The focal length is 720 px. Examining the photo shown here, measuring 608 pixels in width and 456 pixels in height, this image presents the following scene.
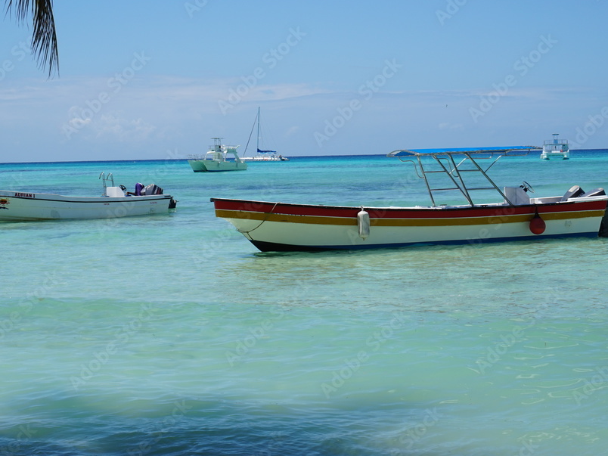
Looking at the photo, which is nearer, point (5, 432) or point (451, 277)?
point (5, 432)

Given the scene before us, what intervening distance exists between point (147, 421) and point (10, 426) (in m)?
1.05

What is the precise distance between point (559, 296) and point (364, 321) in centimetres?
319

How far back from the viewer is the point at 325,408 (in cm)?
591

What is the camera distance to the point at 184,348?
792 cm

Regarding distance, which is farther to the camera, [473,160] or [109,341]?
[473,160]

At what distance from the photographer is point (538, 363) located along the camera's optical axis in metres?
7.04

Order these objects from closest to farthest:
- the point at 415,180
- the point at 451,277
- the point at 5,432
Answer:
the point at 5,432 → the point at 451,277 → the point at 415,180

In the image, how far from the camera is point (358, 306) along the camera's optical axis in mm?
10046

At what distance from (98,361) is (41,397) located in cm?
119

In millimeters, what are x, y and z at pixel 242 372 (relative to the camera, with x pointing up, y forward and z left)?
(-1395, 6981, 595)

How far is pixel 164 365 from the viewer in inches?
286

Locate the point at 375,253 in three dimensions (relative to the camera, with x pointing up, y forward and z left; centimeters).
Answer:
(-54, 1517, -150)

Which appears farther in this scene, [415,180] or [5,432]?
[415,180]

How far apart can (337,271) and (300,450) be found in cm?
815

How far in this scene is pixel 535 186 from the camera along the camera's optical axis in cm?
4395

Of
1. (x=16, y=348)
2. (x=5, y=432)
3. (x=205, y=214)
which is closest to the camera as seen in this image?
(x=5, y=432)

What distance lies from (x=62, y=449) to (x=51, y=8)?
118 inches

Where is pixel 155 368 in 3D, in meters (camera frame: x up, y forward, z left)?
(-1.39, 7.16, 1.47)

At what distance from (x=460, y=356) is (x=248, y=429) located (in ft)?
9.09

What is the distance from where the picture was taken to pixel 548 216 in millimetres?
16221

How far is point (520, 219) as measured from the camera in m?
16.0

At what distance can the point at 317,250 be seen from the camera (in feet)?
50.2
